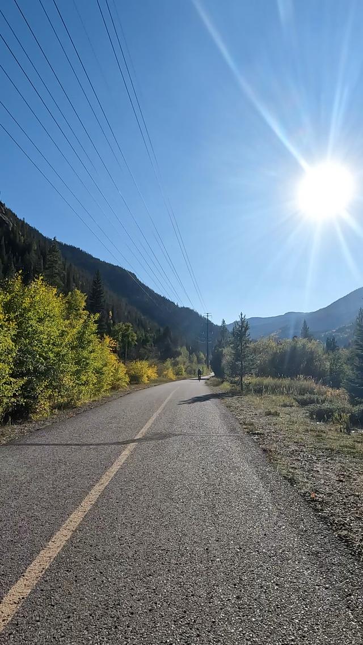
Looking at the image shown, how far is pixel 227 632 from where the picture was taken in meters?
1.94

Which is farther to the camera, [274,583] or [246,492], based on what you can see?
[246,492]

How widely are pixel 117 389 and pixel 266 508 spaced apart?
2458cm

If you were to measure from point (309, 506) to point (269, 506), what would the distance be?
1.47 ft

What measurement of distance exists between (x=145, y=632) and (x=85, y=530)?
143 centimetres

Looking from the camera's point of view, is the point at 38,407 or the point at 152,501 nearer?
the point at 152,501

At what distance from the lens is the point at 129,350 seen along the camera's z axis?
251 ft

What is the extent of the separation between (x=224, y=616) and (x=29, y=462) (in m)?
4.43

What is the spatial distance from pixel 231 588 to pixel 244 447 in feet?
15.2

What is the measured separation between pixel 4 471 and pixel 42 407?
20.4 feet

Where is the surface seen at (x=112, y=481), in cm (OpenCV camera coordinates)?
(-92, 212, 457)

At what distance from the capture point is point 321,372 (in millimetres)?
66500

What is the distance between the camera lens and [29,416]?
10297 mm

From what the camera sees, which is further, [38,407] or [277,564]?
[38,407]

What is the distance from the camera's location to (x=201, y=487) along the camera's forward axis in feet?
14.5

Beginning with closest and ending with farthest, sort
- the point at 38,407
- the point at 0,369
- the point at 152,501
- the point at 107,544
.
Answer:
1. the point at 107,544
2. the point at 152,501
3. the point at 0,369
4. the point at 38,407

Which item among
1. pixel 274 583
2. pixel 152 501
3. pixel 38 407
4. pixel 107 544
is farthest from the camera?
pixel 38 407

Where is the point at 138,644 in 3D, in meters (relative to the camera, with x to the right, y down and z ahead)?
(-0.23, 1.73, 1.84)

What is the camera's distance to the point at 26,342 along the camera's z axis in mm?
10070

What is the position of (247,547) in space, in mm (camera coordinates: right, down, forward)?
(561, 1925, 2941)

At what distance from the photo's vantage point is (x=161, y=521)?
11.3ft

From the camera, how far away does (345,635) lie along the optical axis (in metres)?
1.93

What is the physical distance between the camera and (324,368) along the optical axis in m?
66.3
